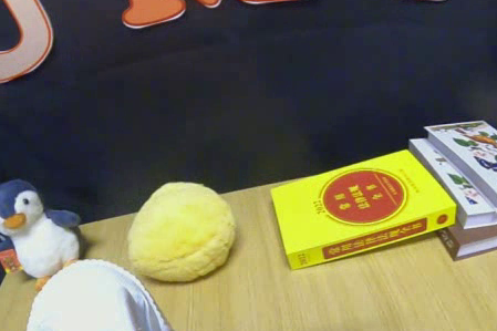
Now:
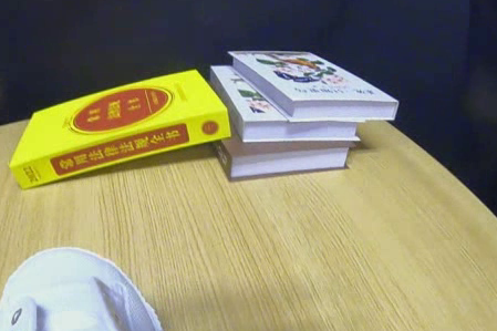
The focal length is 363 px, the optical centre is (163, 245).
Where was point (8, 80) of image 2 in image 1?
[214, 146]
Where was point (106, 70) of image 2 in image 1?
[308, 138]
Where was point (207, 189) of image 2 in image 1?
[440, 269]
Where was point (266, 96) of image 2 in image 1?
[473, 184]
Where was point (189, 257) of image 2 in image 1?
[443, 329]
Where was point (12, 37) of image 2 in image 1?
[221, 104]
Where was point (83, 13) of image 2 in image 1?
[288, 84]
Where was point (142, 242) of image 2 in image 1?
[410, 319]
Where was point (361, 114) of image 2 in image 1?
out of view
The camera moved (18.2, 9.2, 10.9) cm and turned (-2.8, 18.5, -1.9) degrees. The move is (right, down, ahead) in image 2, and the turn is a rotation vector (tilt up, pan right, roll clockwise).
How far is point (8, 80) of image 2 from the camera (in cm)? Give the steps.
Same point in image 1: (214, 146)
Lens distortion: too large to triangulate
Depth by eye: about 56.4 cm
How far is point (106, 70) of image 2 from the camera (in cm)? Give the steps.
Same point in image 1: (308, 138)
Lens distortion: too large to triangulate
Depth by eye: about 56.9 cm
